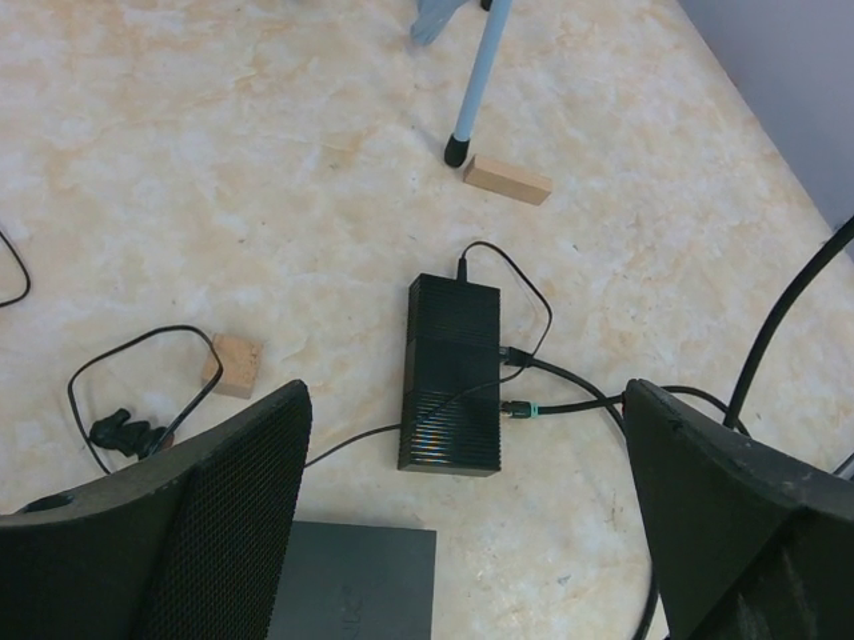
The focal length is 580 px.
forward gap from the jaw tips along the gripper's pointing direction to the small wooden block at column 495, row 176: 33.2 centimetres
distance from fingertips to the black ribbed switch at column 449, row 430: 24.9 centimetres
the small wooden block at column 495, row 176 L/R of the jaws: right
